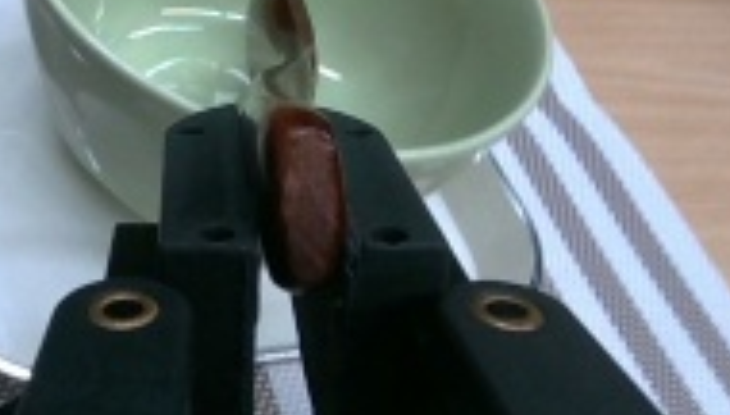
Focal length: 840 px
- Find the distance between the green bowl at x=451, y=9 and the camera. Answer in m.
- roughly 0.221 m
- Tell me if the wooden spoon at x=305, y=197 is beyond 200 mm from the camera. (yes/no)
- no
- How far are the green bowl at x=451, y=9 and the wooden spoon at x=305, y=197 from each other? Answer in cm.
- roughly 14.8 cm
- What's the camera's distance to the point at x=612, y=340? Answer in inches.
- roughly 9.6 in
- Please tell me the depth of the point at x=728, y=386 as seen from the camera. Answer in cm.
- roughly 25.1 cm
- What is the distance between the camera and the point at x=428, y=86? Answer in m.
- roughly 0.219 m
